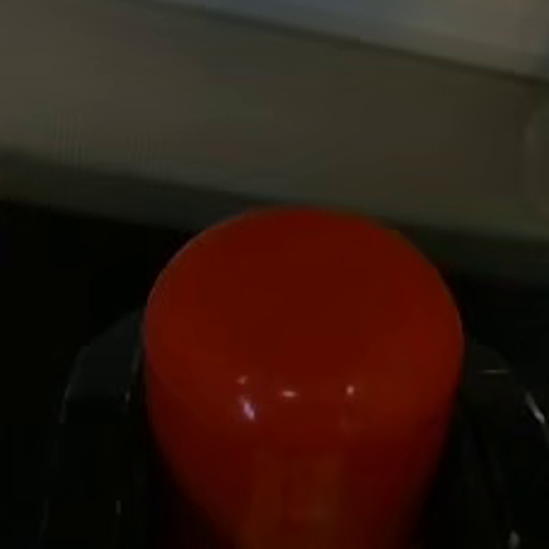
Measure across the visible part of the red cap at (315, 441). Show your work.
Actual span ≈ 2.2 cm
Edge pixels: (147, 412), (433, 463)
Span in the image = √((433 − 147)² + (463 − 412)²) = 291 px
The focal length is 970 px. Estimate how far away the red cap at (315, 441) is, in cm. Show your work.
Distance from the camera = focal length × actual span / span in the image = 970 × 2.2 / 291 = 7.3 cm
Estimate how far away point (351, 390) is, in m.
0.07
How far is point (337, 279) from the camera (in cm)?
7.3
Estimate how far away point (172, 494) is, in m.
0.08
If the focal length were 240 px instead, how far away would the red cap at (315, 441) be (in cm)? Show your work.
Distance from the camera = focal length × actual span / span in the image = 240 × 2.2 / 291 = 1.8 cm
